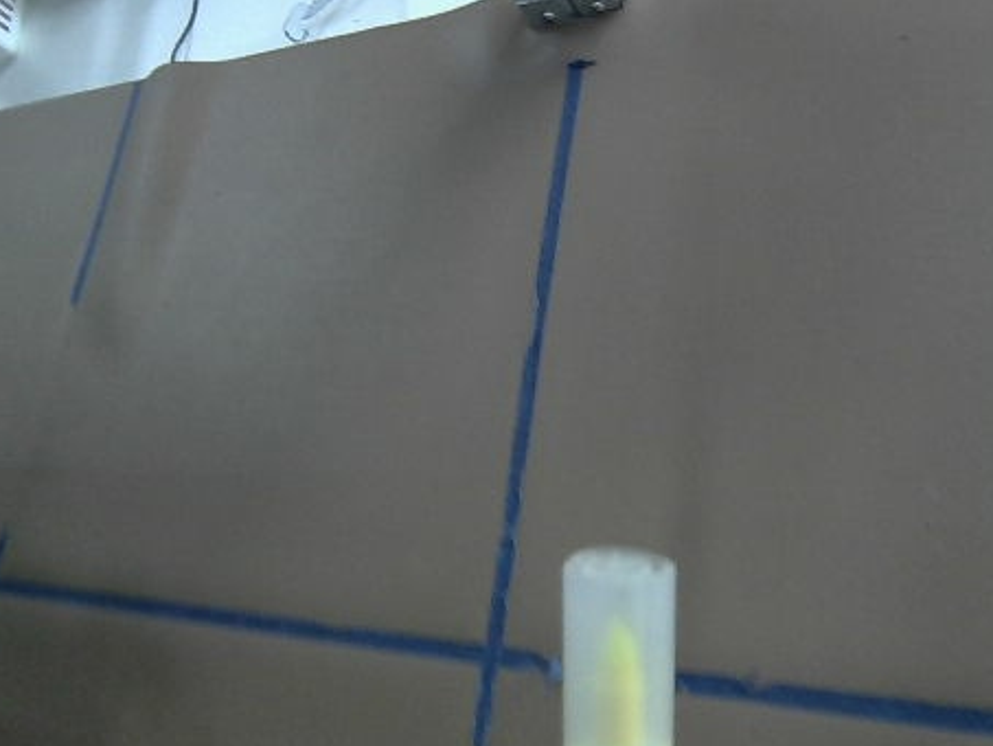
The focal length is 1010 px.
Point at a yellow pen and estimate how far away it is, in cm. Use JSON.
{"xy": [621, 591], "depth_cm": 13.7}
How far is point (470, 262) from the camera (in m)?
0.59
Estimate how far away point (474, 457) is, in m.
0.54
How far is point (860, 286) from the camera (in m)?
0.48
